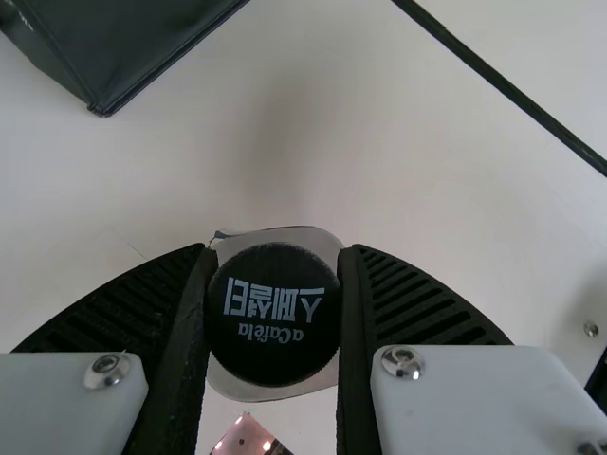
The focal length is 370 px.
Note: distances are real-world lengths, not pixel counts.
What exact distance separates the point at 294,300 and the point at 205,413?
222 mm

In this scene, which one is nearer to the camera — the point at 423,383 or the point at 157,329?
the point at 423,383

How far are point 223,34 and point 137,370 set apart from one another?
334 millimetres

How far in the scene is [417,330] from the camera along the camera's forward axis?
0.083 m

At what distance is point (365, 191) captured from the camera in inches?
12.81

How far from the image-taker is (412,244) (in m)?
0.322

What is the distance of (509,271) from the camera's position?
1.085 ft

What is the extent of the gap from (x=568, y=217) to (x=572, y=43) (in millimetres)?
198

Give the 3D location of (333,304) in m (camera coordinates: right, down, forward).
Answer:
(0.008, 0.023, 0.104)

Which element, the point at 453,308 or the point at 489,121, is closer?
the point at 453,308

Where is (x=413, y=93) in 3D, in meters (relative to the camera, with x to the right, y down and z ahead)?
(0.105, -0.122, 0.352)

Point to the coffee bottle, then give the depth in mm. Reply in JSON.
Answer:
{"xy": [272, 318], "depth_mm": 101}

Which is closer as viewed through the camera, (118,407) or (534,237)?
(118,407)

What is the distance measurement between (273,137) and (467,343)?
10.64 inches

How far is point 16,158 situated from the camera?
28.8 cm

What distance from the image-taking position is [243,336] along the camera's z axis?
0.328 feet

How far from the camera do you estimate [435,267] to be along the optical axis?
0.321 meters

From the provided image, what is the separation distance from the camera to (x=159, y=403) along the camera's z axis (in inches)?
2.65
